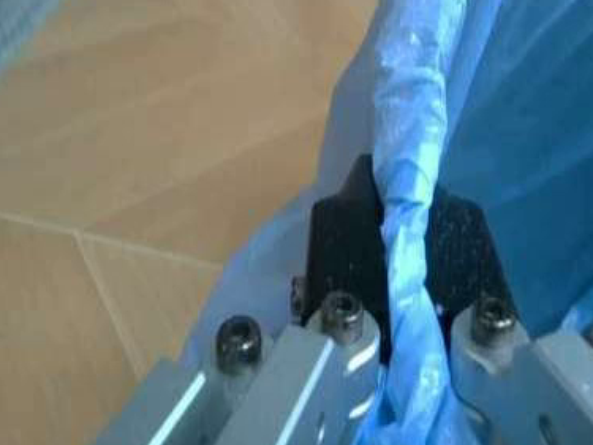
whether the spot at (517, 102) is farther from the viewer than the spot at (73, 168)
No.
How far back from the lens is the spot at (11, 206)? [millimetres]
About 616 mm.
Tell me which of the spot at (18, 34) and the spot at (87, 254) sits nearer to the lens.
The spot at (87, 254).
how far the spot at (40, 27) from the spot at (87, 254)
[millimetres]
About 364 mm.
Hey, which is nearer the camera, the spot at (2, 122) or the spot at (40, 27)?
The spot at (2, 122).
how far is the spot at (73, 168) from the spot at (2, 122) in real life
[millimetres]
About 115 mm.
